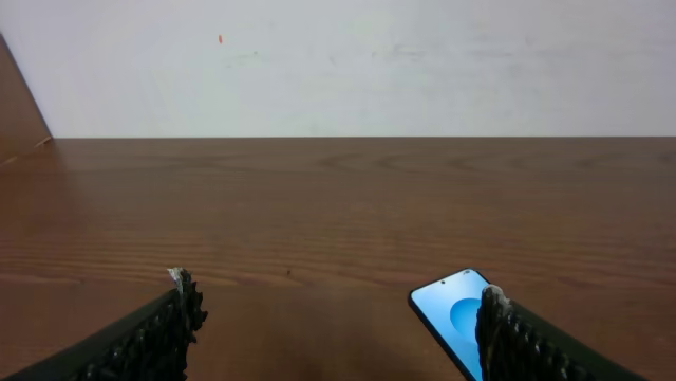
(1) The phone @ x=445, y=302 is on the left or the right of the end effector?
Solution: right
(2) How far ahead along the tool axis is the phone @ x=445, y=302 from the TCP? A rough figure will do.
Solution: ~15 cm
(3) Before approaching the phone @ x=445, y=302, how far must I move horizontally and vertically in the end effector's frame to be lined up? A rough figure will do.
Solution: right: 9 cm; down: 14 cm
